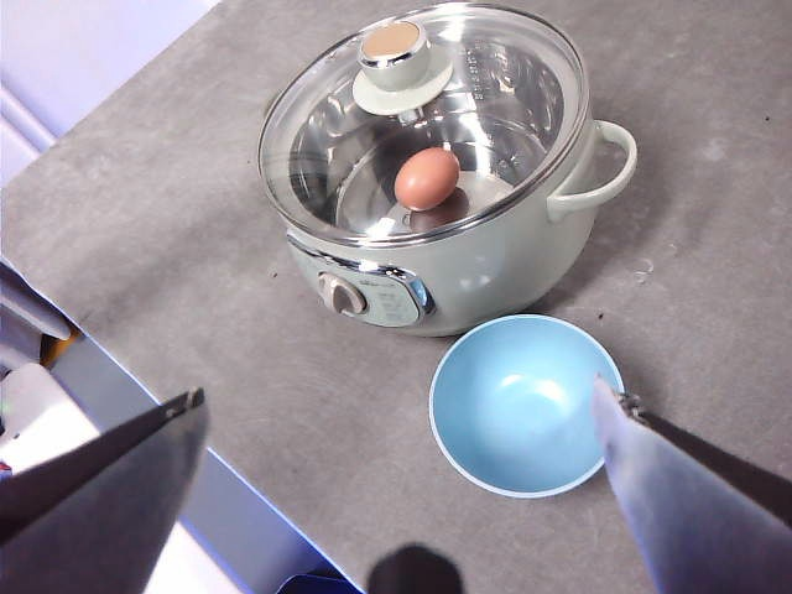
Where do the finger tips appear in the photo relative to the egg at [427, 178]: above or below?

The finger tips appear below the egg at [427, 178] in the photo.

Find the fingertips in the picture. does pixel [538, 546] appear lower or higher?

In the picture, pixel [538, 546] appears lower than the fingertips.

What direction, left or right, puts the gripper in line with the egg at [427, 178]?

From what I can see, right.

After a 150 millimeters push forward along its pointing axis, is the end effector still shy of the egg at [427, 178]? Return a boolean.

true

